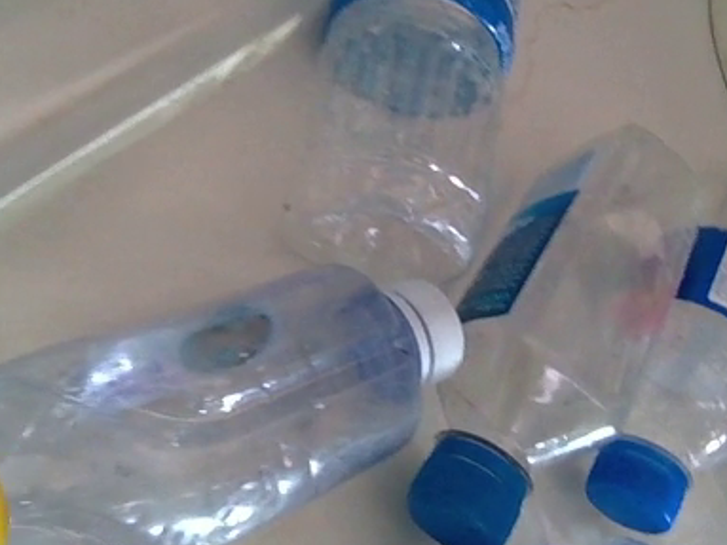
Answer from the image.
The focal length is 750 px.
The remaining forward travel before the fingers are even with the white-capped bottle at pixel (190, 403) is 2.1 in.
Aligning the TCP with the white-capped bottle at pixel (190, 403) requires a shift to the left.
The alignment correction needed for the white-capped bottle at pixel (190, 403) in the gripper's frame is 1.5 in to the left and 1.3 in down.
